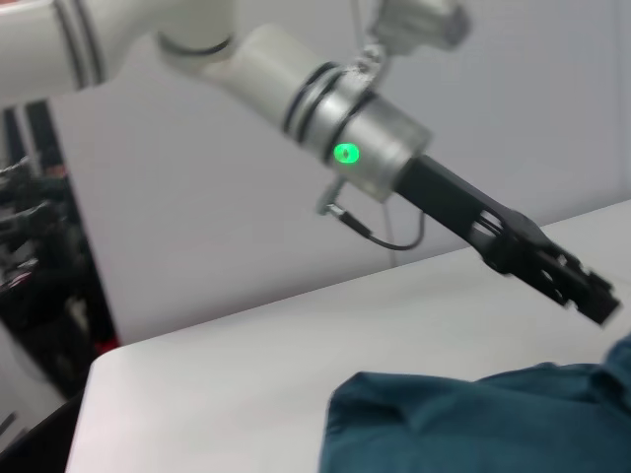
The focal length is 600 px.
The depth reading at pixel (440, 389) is 18.9 in.
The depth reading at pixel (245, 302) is 34.0 in.
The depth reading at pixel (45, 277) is 58.2 in.
